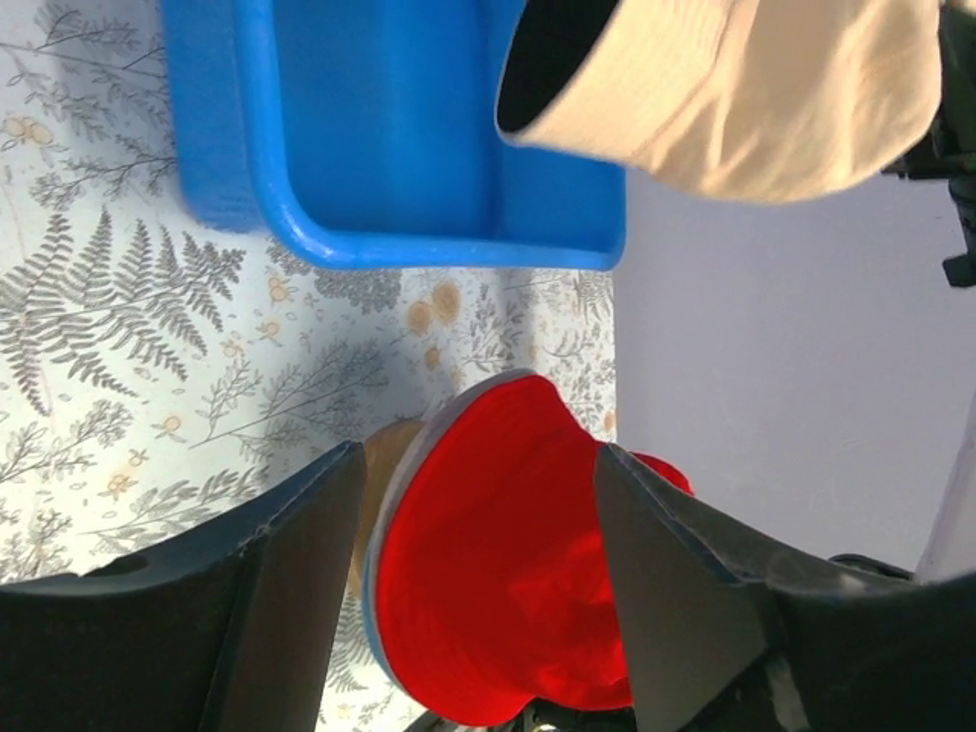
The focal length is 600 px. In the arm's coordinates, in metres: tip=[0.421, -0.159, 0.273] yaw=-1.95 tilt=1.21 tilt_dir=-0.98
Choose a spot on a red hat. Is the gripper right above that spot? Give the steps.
Red hat: pixel (490, 603)
Going straight down, the gripper lands at: (51, 411)
Gap right in the picture ~ 0.155 m
Gap up in the picture ~ -0.109 m
Picture right, in the arm's axes = (cos(yaw), sin(yaw)) = (cos(-1.95), sin(-1.95)) = (-0.370, -0.929)
Picture up, in the arm's axes = (-sin(yaw), cos(yaw)) = (0.929, -0.370)
Move = gap right * picture right + gap up * picture up = 0.155 * (-0.370, -0.929) + (-0.109) * (0.929, -0.370) = (-0.159, -0.104) m
Goal = tip + move = (0.421, -0.159) + (-0.159, -0.104) = (0.262, -0.263) m
Length of the move = sqrt((-0.159)**2 + (-0.104)**2) = 0.190 m
Lined up (within 0.02 m)? 0.190 >= 0.02, so no
